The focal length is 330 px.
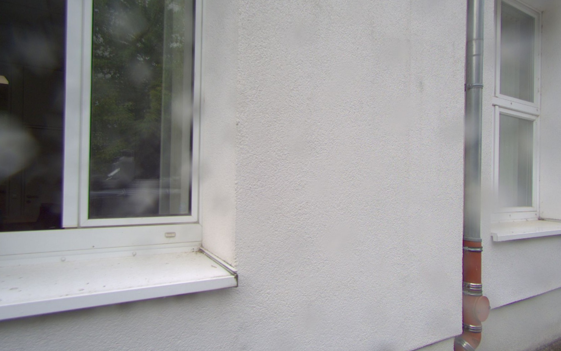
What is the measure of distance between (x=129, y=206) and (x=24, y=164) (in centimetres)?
167

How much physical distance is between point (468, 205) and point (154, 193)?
209cm

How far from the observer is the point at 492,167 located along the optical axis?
3967mm

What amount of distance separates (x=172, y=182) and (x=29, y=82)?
184 inches

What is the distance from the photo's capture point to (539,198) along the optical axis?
380 cm

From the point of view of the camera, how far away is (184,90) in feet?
5.61

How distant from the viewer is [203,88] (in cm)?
147

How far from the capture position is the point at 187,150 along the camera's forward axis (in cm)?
169

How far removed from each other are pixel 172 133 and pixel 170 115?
11 centimetres

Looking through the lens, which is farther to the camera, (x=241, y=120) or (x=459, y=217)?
(x=459, y=217)

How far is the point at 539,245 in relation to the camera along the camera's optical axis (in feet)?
9.98

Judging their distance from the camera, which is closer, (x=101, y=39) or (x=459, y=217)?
(x=101, y=39)

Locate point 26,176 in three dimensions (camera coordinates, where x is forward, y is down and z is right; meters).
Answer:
(5.04, 0.02, -4.01)

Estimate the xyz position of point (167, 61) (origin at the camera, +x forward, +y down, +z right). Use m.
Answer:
(2.02, -0.68, -0.71)

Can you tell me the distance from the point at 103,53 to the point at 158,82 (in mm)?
707

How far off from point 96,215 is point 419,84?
5479 millimetres

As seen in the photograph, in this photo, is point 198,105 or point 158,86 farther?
point 158,86

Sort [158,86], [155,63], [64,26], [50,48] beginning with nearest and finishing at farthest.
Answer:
[50,48]
[64,26]
[155,63]
[158,86]

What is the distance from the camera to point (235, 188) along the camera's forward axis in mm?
1393

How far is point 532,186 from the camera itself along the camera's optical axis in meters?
3.84

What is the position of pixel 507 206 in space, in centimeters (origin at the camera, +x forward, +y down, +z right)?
(375, 33, 251)

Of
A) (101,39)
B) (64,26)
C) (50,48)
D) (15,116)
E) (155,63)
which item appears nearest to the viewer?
(50,48)

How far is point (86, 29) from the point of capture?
1.38 metres
